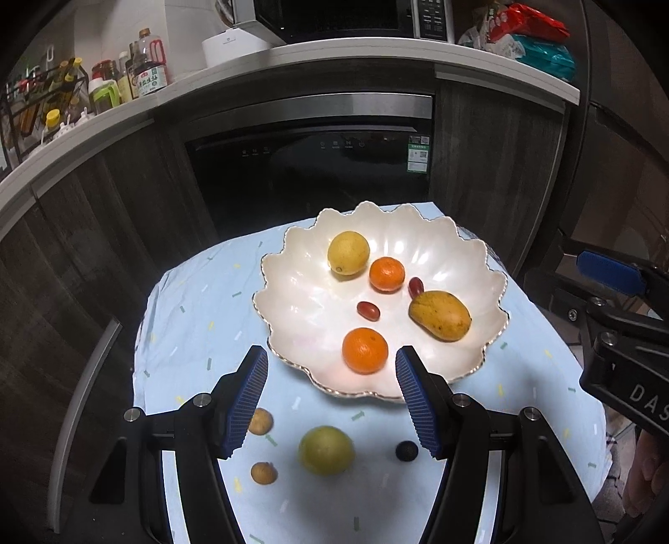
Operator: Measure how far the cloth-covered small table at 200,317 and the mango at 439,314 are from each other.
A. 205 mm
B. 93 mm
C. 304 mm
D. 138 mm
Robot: C
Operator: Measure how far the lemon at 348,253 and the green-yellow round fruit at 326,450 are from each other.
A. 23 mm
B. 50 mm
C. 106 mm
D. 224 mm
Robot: D
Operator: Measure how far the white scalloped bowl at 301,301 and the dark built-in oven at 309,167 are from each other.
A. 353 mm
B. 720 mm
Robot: A
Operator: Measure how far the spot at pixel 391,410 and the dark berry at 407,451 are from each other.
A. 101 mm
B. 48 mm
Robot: B
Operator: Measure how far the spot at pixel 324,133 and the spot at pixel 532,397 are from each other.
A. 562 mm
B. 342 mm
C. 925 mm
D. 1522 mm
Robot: A
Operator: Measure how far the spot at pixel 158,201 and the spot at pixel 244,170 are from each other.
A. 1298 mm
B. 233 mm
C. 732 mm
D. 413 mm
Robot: B
